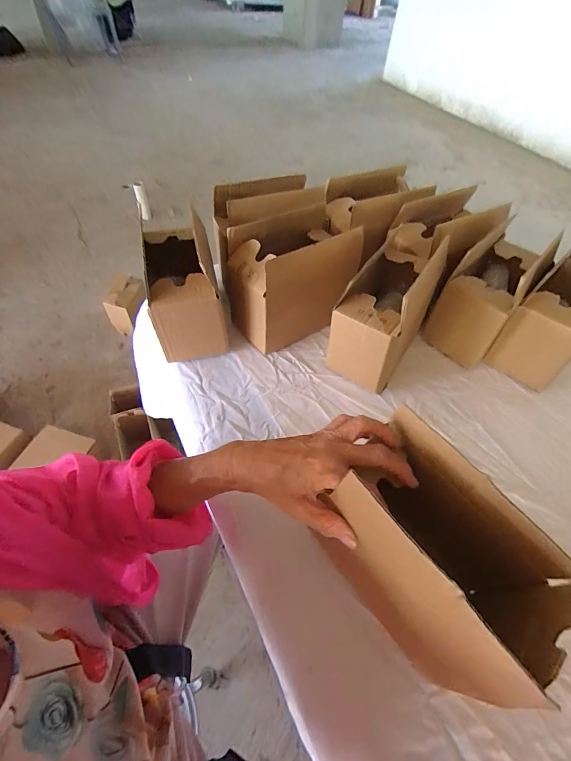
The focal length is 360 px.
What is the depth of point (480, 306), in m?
0.507
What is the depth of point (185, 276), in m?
0.490
